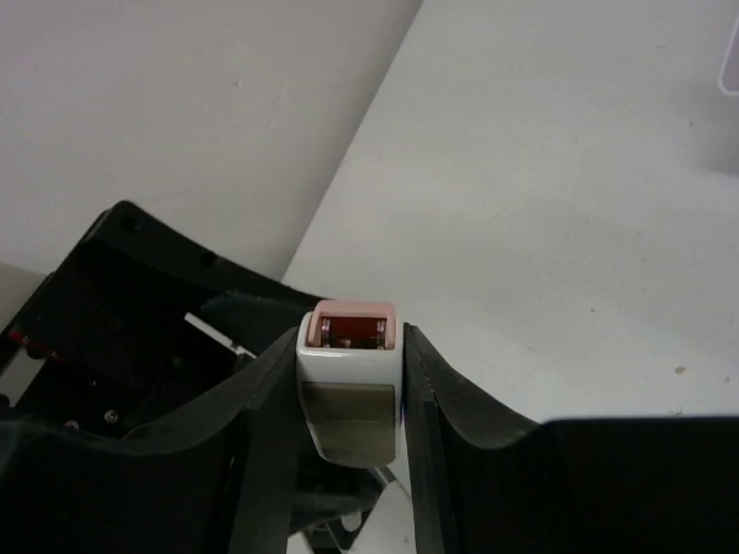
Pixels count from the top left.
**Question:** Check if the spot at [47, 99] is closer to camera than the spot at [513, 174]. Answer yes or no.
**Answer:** no

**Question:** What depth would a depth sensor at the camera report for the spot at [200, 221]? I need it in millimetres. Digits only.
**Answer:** 695

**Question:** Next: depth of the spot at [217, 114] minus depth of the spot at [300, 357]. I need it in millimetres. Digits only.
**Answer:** 541

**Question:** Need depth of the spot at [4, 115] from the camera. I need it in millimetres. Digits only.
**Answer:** 554

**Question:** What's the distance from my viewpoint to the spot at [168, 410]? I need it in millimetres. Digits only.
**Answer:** 195

